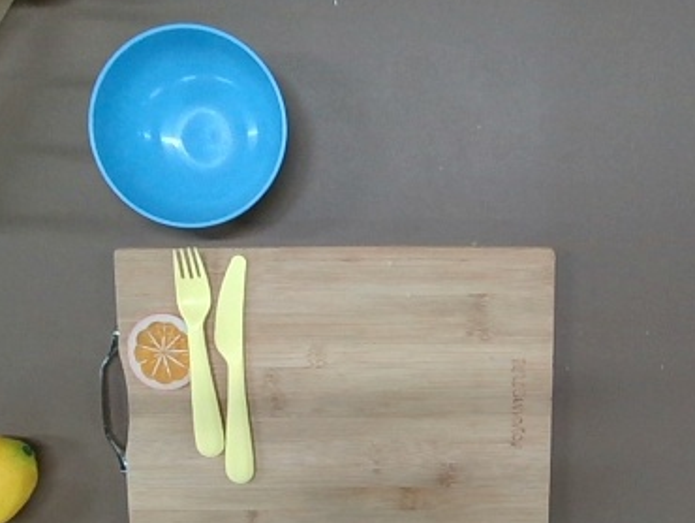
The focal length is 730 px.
I need the actual distance from the spot at <235, 256> to the spot at <94, 373>, not the on-screen one.
[A] 14.9 centimeters
[B] 21.5 centimeters
[A] 14.9 centimeters
I need the actual distance from the spot at <637, 307> to the spot at <113, 514>, not the on-screen one.
[A] 44.7 centimeters
[B] 88.5 centimeters
[A] 44.7 centimeters
Find the depth of the spot at <637, 307>.
[A] 192.6 centimeters
[B] 82.9 centimeters
[C] 126.4 centimeters
[D] 54.4 centimeters
[D] 54.4 centimeters
I need the actual distance from the spot at <444, 55> to the spot at <592, 471>, not the on-screen one.
[A] 34.0 centimeters
[B] 57.6 centimeters
[A] 34.0 centimeters
Given 130 centimeters, is the spot at <113, 514> nearer the camera than that?
[A] Yes
[B] No
[A] Yes
Please tell me the depth of the spot at <94, 373> as seen from the camera.
[A] 527.8 centimeters
[B] 58.3 centimeters
[C] 253.3 centimeters
[D] 121.5 centimeters
[B] 58.3 centimeters
Need depth of the spot at <592, 471> from the camera.
[A] 37.8 centimeters
[B] 55.0 centimeters
[B] 55.0 centimeters
